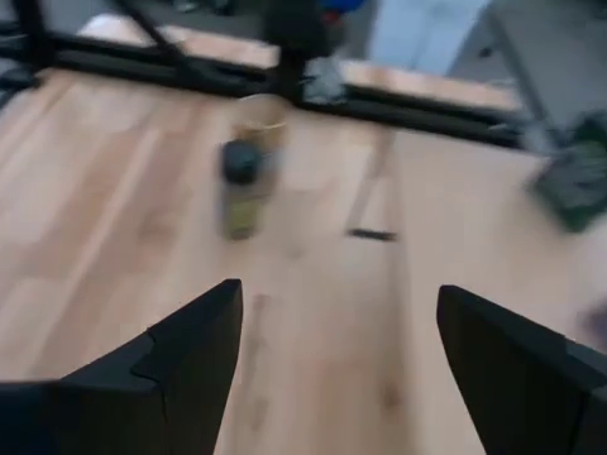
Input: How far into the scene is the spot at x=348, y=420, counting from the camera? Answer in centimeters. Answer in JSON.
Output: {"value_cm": 34.8}
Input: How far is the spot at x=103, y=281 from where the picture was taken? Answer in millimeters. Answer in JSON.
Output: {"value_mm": 397}
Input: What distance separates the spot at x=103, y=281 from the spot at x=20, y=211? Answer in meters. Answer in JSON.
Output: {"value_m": 0.132}
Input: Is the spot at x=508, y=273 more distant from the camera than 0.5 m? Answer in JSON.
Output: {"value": false}
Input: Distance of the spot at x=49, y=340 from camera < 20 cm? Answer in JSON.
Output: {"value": false}
